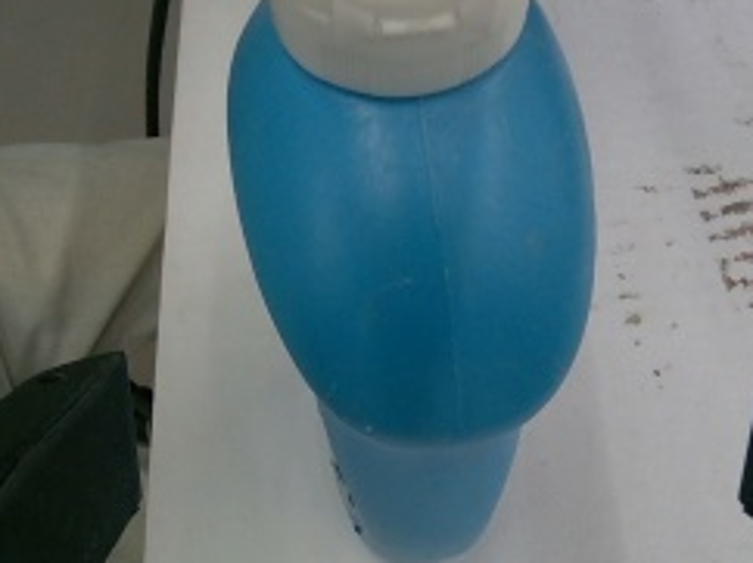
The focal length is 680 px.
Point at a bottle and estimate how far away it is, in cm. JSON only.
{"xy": [418, 234], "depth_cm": 8.4}
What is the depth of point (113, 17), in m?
1.290
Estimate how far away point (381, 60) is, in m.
0.076
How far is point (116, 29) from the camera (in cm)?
127.5
